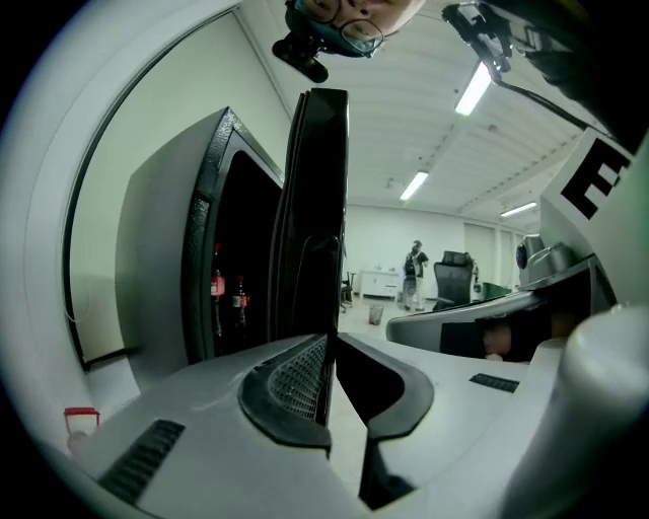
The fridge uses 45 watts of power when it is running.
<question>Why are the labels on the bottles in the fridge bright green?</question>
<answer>The labels on those bottles are red, not green.</answer>
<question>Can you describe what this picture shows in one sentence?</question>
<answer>A fisheye view over a gripper shows an open fridge with bottles inside, in a bright white room with a person standing in the background and part of another person's face at the top.</answer>
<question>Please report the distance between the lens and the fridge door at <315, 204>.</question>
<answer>about 0.10 m</answer>
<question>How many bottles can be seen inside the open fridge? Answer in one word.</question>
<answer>Two</answer>
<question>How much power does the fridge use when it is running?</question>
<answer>The fridge uses 45 watts when it is running.</answer>
